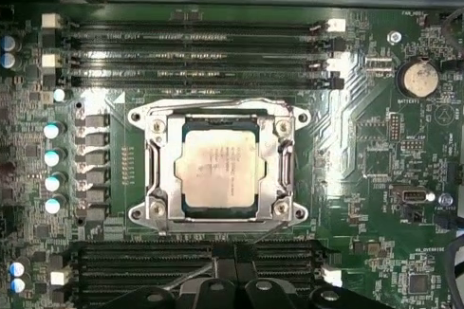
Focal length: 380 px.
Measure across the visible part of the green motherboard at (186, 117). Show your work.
Actual size ≈ 15.3 cm
Edges: (184, 272), (188, 5)
Size in pixels = √((188 − 184)² + (272 − 5)²) = 267 px
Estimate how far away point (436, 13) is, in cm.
21.7
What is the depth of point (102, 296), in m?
0.21
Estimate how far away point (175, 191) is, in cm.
21.0
